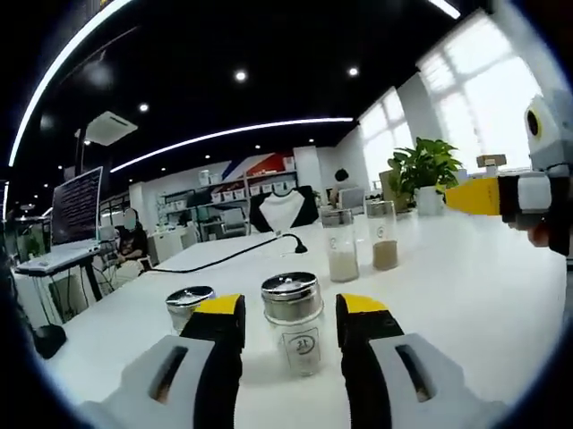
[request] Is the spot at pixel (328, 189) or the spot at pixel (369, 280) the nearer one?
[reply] The spot at pixel (369, 280)
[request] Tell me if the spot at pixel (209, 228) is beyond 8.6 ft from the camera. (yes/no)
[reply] Yes
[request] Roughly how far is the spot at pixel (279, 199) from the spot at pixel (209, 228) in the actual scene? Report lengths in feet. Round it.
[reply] 14 ft
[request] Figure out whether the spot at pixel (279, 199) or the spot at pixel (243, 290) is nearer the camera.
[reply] The spot at pixel (243, 290)
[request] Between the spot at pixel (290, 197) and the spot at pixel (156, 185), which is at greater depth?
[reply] The spot at pixel (156, 185)
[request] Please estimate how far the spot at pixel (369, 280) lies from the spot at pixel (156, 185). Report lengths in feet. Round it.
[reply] 20 ft
